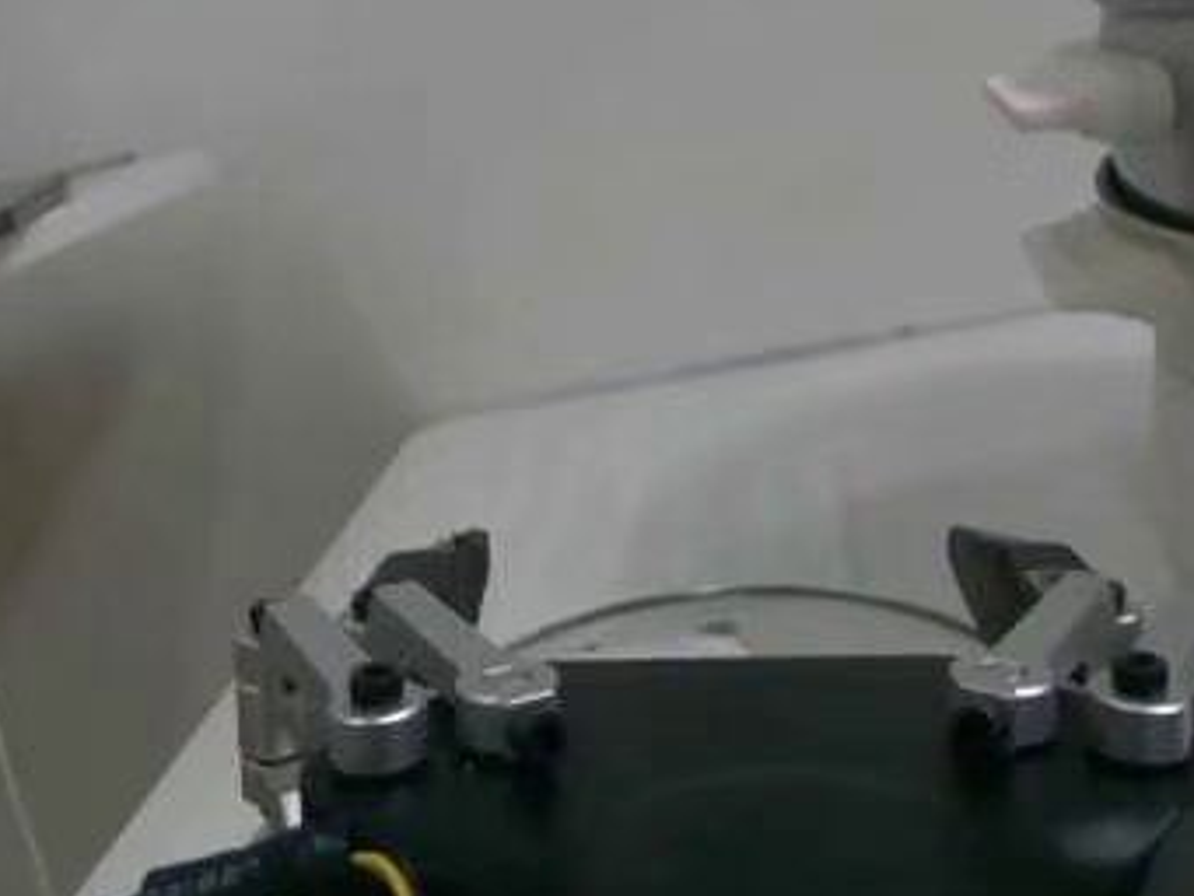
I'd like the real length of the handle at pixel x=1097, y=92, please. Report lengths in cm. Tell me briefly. 5.9 cm or so.
